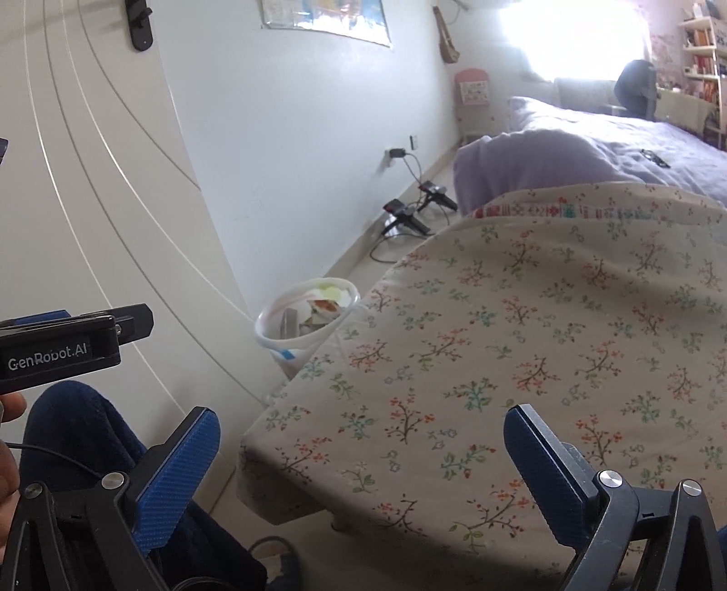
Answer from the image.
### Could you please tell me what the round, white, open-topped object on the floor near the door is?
A trash bin

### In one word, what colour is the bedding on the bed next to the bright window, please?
Purple

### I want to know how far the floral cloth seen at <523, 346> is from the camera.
I'd say 0.34m.

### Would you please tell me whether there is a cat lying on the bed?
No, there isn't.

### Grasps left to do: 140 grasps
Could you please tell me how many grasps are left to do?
There are 140 grasps left to do.

